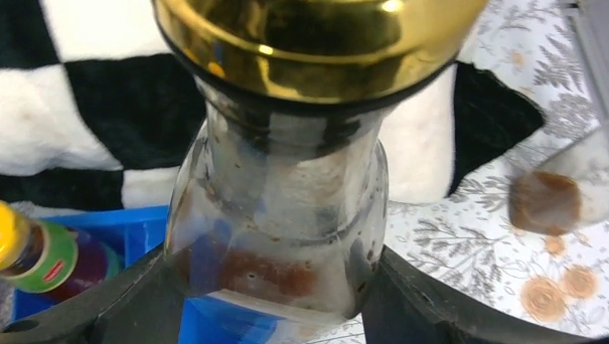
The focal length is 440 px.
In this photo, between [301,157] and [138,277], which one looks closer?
[301,157]

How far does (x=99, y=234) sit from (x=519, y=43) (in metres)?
0.480

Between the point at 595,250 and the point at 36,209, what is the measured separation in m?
0.527

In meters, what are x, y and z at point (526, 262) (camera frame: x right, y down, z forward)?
(0.207, 0.085, 0.416)

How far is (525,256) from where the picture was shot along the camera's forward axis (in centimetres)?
41.8

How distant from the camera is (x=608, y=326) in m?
0.402

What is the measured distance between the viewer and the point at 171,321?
4.60 inches

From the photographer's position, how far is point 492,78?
1.479 feet

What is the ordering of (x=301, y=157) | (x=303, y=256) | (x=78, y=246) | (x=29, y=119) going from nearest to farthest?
(x=301, y=157) < (x=303, y=256) < (x=78, y=246) < (x=29, y=119)

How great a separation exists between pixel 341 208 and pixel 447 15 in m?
0.043

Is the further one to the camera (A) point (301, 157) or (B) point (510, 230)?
(B) point (510, 230)

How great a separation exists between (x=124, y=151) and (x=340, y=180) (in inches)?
11.75

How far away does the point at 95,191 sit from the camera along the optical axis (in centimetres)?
38.3

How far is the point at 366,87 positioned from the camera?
5.3cm

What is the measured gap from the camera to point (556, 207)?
381 millimetres

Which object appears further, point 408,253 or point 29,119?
point 408,253

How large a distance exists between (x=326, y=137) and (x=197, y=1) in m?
0.025

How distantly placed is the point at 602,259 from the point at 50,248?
0.466 m

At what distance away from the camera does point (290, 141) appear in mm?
63

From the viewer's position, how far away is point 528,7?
20.93 inches

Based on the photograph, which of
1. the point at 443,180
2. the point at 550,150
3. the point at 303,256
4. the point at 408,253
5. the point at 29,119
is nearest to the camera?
the point at 303,256

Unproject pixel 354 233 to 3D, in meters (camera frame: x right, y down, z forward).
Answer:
(0.011, 0.014, 0.096)

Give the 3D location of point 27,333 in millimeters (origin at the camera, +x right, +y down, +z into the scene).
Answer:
(-44, 26, 64)
